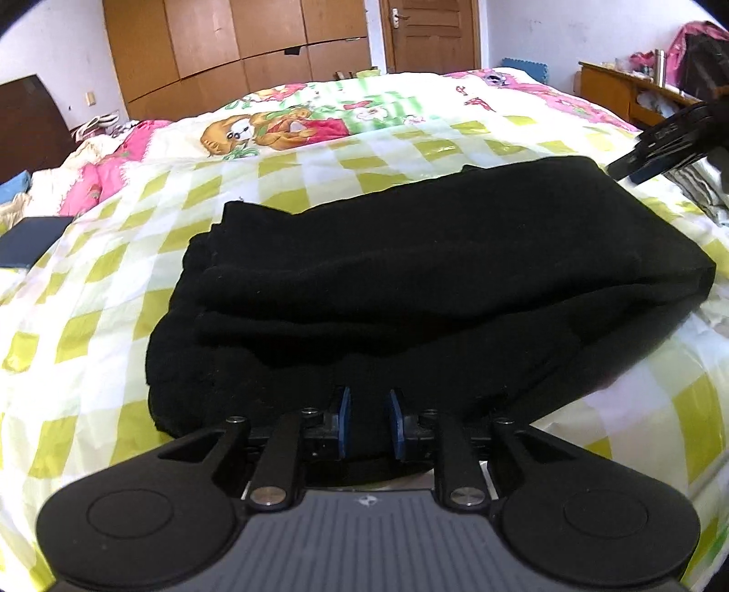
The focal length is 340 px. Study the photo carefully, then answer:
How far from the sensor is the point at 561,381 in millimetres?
142

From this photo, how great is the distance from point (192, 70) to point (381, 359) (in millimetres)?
2281

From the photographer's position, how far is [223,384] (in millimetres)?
144

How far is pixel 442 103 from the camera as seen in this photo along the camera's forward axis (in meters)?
0.628

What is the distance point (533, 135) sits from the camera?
464 millimetres

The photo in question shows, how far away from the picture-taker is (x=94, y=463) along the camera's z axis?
14.9cm

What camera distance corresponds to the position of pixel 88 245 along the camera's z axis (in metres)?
0.348

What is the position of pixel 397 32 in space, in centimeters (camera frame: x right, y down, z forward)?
(24.4, -224.5, 197.6)

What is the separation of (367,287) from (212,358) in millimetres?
83

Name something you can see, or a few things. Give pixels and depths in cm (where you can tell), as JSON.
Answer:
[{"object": "dark blue flat book", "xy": [27, 241]}, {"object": "wooden wardrobe", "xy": [237, 49], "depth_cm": 147.0}, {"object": "yellow-checked bedspread", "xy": [114, 273], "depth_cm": 28.5}, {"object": "door", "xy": [428, 32], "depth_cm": 201.0}, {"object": "dark headboard", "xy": [27, 122]}, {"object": "cartoon-print quilt", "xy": [296, 122], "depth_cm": 59.2}]

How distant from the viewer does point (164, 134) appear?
716 mm

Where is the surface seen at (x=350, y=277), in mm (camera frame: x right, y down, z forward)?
(-7, -17, 157)

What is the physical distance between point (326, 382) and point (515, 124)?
0.582m

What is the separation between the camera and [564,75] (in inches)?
60.53

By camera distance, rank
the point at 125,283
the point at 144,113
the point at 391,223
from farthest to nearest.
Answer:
1. the point at 144,113
2. the point at 125,283
3. the point at 391,223

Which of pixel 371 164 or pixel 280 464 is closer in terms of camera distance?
pixel 280 464

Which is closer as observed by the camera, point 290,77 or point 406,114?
point 406,114

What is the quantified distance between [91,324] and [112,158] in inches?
27.35
